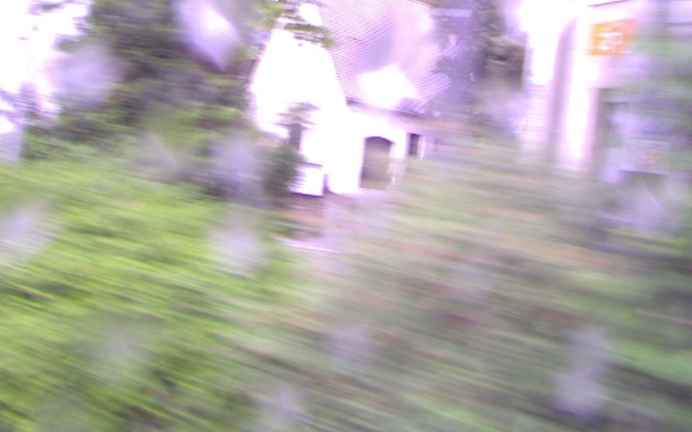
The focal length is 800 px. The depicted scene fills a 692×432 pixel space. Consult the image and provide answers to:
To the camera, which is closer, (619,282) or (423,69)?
(619,282)

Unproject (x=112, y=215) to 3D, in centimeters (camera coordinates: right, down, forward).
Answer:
(-112, -1, 407)

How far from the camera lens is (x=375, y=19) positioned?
3883cm

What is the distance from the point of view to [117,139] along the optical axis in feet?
20.8

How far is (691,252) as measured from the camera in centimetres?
231

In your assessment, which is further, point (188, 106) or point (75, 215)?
point (188, 106)

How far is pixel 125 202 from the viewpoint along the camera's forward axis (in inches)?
178

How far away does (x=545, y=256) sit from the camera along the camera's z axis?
7.24 feet

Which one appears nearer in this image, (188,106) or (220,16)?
(188,106)

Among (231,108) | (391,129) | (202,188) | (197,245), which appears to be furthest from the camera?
(391,129)

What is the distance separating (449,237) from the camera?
7.27ft

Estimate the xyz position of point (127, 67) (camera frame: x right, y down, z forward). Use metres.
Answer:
(-1.68, -1.13, 6.47)

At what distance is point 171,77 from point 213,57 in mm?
533

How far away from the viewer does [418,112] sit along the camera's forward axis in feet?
120

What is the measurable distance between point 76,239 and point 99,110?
2590mm

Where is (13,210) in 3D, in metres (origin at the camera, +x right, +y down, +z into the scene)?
(-1.74, -0.04, 4.52)

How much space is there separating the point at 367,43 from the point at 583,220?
35653 mm

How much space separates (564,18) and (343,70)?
23194 millimetres

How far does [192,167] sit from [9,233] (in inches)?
64.6

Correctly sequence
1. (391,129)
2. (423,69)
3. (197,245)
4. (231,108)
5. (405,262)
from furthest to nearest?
(423,69) → (391,129) → (405,262) → (231,108) → (197,245)

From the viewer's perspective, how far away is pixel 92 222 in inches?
155

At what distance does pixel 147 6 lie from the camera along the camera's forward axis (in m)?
6.68

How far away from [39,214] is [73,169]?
3.78 feet
